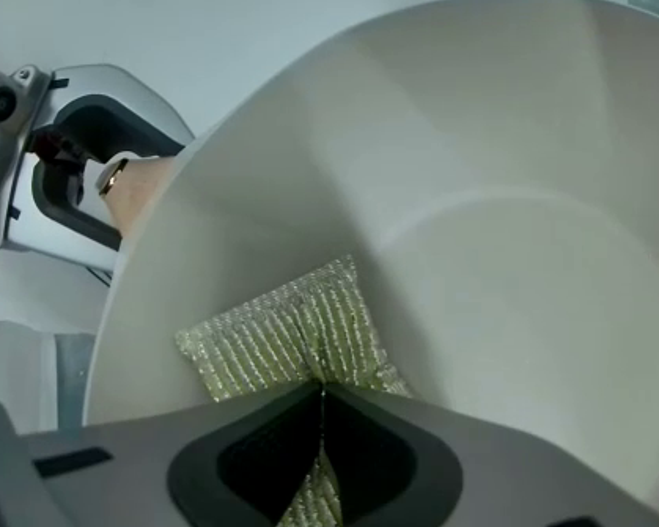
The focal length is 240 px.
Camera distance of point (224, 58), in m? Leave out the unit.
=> 0.285
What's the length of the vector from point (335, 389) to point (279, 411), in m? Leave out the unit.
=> 0.022
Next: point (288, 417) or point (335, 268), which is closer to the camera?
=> point (288, 417)
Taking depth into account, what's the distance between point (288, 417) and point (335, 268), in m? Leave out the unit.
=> 0.066
